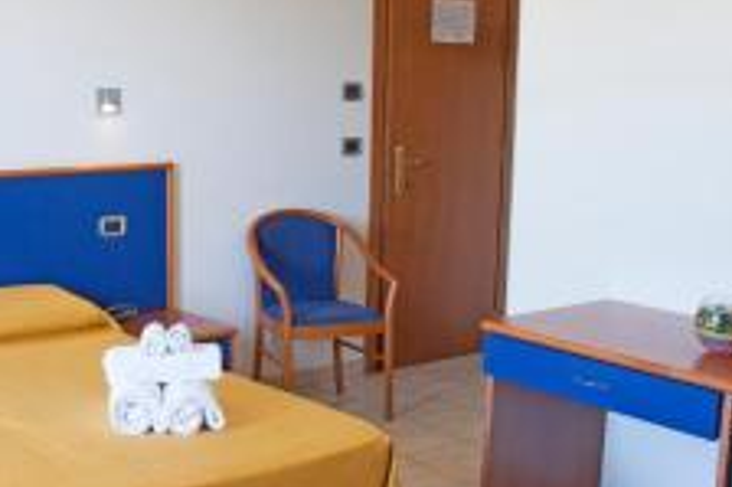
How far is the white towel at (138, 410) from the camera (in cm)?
280.3
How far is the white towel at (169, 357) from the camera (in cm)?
283.8
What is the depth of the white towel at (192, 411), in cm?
277.9
